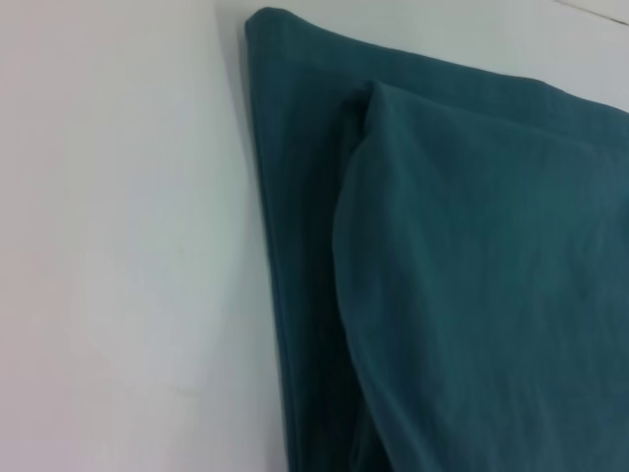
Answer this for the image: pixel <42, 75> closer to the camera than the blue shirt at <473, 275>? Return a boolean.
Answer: True
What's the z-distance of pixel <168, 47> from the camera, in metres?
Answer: 0.24 metres
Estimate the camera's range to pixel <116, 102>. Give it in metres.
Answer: 0.22 metres
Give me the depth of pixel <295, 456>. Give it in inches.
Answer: 8 inches
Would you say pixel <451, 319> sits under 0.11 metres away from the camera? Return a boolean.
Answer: False
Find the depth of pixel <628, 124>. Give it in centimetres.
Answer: 38 centimetres
